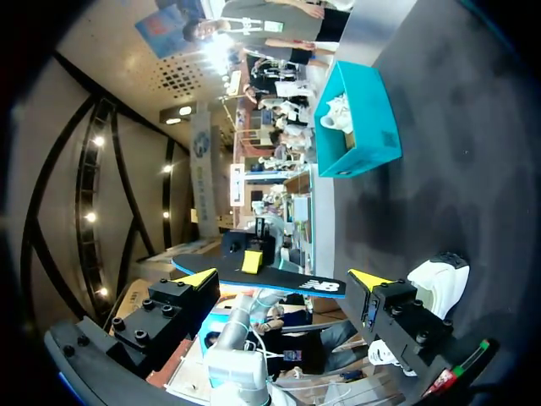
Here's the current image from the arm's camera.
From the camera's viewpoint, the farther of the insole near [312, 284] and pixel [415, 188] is pixel [415, 188].
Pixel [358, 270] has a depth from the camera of 64cm.
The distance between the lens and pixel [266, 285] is 21cm.
